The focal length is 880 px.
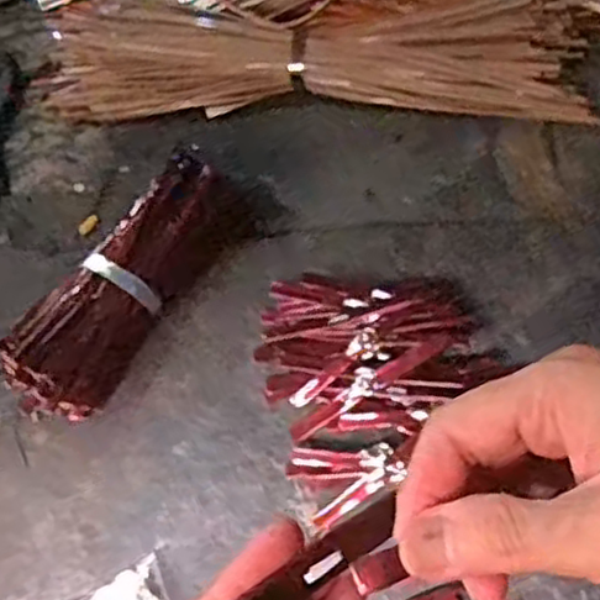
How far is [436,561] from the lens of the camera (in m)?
0.25

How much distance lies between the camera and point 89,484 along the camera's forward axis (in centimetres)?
72.6

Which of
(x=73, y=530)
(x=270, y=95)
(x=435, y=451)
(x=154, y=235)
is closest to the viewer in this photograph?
(x=435, y=451)

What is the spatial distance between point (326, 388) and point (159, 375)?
15.2 centimetres

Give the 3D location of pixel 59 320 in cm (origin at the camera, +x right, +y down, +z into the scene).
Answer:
(-19.8, 1.7, 74.4)

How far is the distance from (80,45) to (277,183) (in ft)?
0.83

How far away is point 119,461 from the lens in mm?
732

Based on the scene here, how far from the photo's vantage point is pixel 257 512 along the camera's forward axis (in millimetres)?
679

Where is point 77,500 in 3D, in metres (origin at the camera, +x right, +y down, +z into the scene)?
(-0.179, 0.162, 0.721)

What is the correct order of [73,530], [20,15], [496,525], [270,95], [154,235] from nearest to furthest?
[496,525] < [73,530] < [154,235] < [270,95] < [20,15]

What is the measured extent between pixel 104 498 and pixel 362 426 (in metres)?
0.22

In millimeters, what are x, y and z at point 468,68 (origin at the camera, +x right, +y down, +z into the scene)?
(160, -220, 836)

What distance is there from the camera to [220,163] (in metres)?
0.83

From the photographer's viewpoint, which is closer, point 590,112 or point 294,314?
point 294,314

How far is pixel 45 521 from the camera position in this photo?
72.0 centimetres

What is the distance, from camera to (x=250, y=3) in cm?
90.0

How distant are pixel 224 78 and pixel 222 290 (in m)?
0.24

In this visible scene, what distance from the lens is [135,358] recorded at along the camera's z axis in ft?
2.49

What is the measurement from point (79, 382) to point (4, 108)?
386 mm

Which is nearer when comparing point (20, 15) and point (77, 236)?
point (77, 236)

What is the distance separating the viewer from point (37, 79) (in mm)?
989

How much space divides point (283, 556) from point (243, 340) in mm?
476

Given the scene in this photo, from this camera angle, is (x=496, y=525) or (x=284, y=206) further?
(x=284, y=206)
